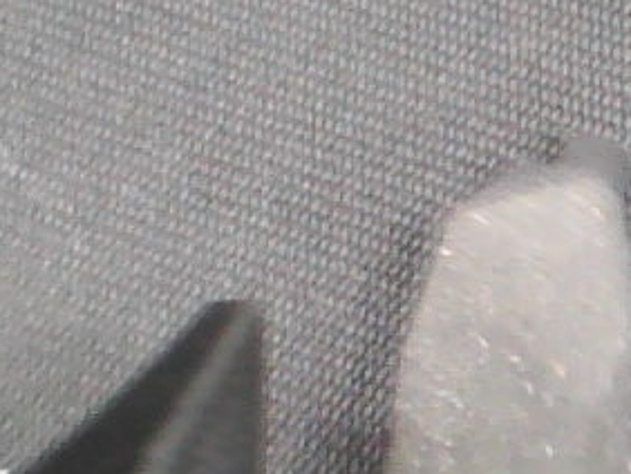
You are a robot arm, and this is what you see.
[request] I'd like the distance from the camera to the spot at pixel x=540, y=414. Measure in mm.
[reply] 155
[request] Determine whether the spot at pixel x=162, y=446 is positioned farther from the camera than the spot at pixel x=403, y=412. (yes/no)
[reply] no
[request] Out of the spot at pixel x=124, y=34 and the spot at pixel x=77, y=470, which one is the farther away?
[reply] spot at pixel x=124, y=34
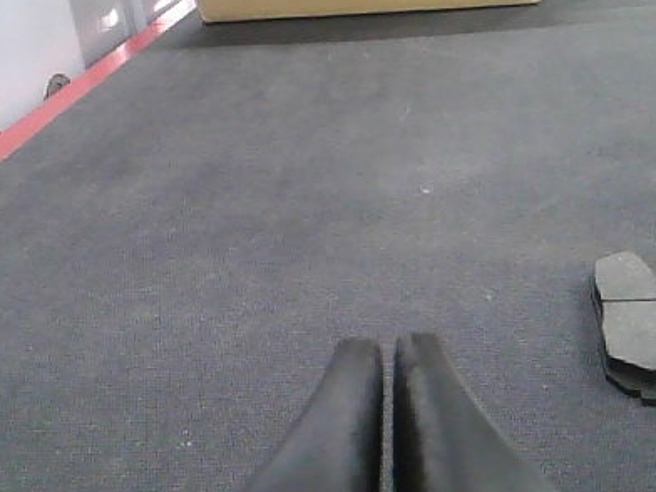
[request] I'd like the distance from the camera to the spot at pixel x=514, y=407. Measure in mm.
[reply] 374
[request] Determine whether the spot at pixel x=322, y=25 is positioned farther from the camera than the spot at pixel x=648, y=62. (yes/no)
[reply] yes
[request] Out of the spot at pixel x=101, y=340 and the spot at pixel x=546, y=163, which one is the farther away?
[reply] spot at pixel x=546, y=163
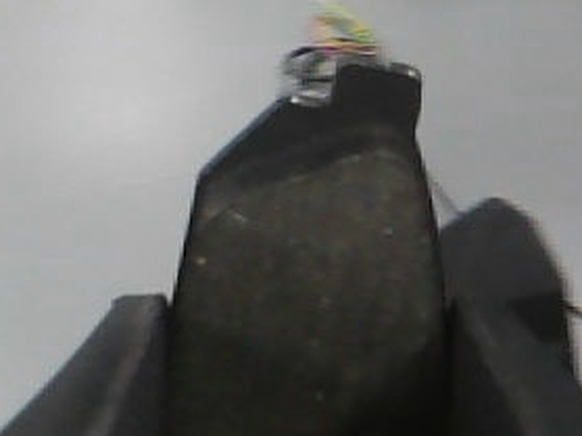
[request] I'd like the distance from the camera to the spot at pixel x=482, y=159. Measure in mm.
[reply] 1919
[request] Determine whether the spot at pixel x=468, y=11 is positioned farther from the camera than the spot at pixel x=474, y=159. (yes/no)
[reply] yes
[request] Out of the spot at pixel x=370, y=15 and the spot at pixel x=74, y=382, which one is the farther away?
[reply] spot at pixel x=370, y=15
